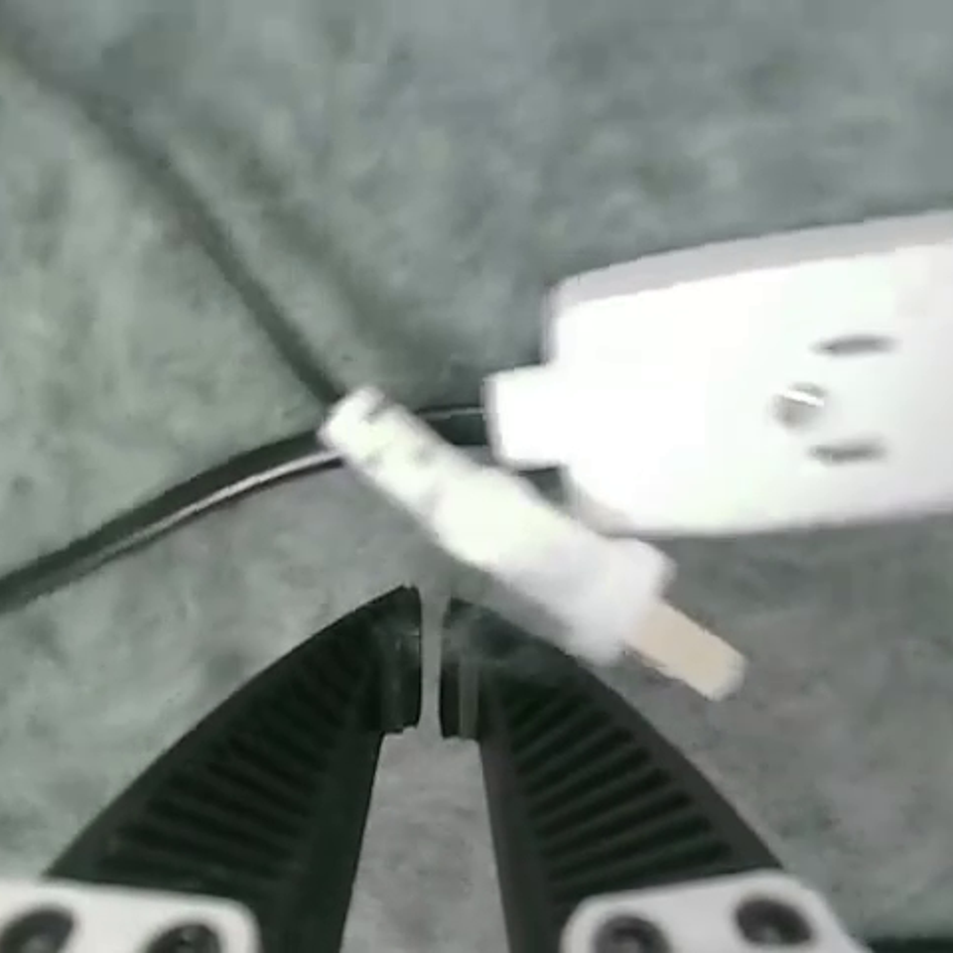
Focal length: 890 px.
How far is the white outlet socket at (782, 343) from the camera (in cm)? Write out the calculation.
Real span ~ 3.6 cm
Opposite edges: (770, 237), (804, 527)
Span in the image = sqrt((804 - 770)**2 + (527 - 237)**2) = 292 px
Distance = focal length * real span / span in the image = 890 * 3.6 / 292 = 11.0 cm
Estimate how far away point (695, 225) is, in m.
0.11
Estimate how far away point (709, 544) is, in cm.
13.2
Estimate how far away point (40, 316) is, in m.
0.11
